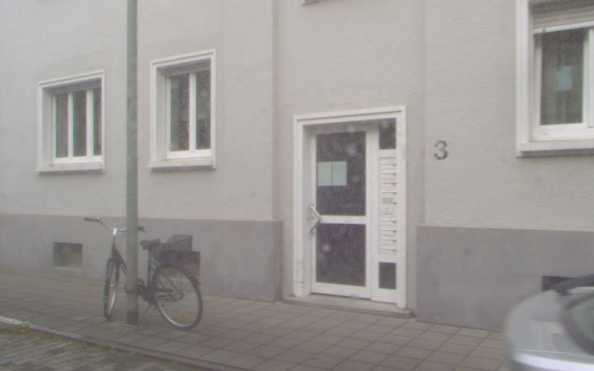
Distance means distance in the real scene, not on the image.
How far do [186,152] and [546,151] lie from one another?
5072mm

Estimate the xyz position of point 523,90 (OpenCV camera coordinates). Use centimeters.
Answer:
(228, -92, 539)

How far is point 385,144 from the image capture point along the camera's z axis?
6.50 m

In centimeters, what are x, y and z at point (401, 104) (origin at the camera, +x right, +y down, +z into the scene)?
(121, -90, 622)

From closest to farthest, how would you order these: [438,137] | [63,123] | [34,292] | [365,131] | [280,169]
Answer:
[438,137]
[365,131]
[280,169]
[34,292]
[63,123]

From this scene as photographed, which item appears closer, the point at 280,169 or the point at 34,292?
the point at 280,169

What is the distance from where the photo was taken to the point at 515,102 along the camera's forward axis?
5440mm

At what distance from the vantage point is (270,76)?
279 inches

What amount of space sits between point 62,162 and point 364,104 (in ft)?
20.0

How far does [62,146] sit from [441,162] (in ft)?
23.9

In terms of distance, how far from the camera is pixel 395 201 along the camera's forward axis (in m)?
6.45

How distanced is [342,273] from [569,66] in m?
3.42

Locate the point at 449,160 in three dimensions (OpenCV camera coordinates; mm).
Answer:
(1653, -258, 5790)

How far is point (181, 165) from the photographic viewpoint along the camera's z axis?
784cm

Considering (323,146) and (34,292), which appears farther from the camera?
(34,292)

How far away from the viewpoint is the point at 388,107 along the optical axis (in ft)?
20.6

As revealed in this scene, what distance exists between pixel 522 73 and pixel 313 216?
3.05m

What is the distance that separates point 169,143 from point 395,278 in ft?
13.4

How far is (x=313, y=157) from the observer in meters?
7.11

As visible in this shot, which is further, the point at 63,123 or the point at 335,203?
the point at 63,123

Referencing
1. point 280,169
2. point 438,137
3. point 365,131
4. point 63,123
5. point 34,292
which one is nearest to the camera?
point 438,137

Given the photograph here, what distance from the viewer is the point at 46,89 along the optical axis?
9.90m

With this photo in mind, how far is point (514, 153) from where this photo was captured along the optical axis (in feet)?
17.8
